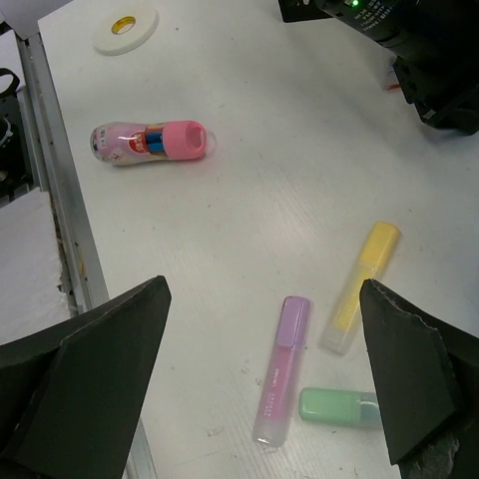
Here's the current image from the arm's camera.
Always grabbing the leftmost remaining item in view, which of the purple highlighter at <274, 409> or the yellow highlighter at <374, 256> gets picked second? the yellow highlighter
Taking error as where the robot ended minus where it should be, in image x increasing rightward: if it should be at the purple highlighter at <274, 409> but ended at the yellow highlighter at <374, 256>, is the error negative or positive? positive
